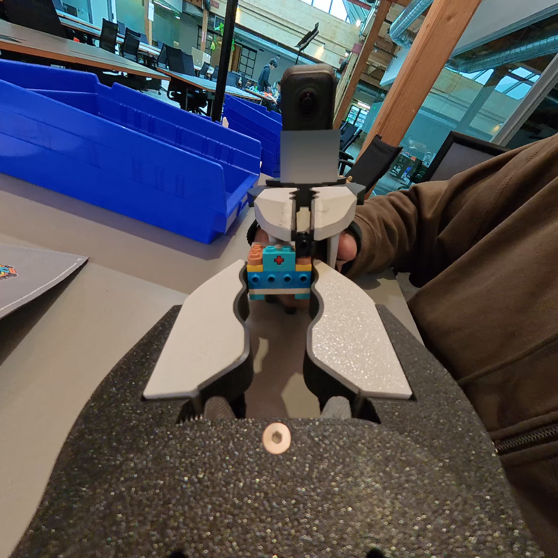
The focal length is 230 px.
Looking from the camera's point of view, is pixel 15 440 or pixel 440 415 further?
pixel 15 440

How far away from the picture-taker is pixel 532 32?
2822 millimetres

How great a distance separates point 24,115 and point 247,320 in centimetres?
29.4

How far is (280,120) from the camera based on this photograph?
0.899 m

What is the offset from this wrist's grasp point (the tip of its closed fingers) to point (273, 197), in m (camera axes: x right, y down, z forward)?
(-0.003, -0.043, 0.005)

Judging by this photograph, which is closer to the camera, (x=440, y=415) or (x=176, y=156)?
(x=440, y=415)

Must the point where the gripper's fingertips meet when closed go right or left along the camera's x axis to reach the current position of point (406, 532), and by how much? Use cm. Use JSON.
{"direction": "right", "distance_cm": 2.1}

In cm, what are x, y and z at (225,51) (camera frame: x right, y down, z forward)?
(-27.4, -115.4, 118.8)

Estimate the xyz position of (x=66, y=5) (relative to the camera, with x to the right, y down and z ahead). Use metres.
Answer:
(-4.027, -5.198, 4.447)

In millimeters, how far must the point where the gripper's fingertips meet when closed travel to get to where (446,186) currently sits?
324

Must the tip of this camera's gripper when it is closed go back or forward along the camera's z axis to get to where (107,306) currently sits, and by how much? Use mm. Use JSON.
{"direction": "forward", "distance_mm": 48}

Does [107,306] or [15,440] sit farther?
[107,306]

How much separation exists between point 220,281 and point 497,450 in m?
0.263

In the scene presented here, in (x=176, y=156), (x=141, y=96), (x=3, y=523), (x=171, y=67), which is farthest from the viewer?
(x=171, y=67)

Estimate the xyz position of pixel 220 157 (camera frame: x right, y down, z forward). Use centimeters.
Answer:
(-10.5, -21.6, 41.6)

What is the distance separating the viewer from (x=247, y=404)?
0.555 ft

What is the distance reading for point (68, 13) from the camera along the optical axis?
14.822 ft

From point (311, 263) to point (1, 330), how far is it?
206 mm

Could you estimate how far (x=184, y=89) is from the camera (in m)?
3.382

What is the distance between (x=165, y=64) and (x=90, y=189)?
5.650 m

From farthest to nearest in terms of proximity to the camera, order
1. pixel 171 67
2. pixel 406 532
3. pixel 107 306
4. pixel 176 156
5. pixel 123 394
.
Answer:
pixel 171 67 > pixel 176 156 > pixel 107 306 > pixel 123 394 > pixel 406 532

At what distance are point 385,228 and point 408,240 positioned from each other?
0.046 m

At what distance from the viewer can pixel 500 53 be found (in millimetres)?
3254

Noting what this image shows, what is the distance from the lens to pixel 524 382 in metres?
0.192

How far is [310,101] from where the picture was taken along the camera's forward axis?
190 mm

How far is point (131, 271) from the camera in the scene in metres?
0.229

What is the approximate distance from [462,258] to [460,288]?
3.7 cm
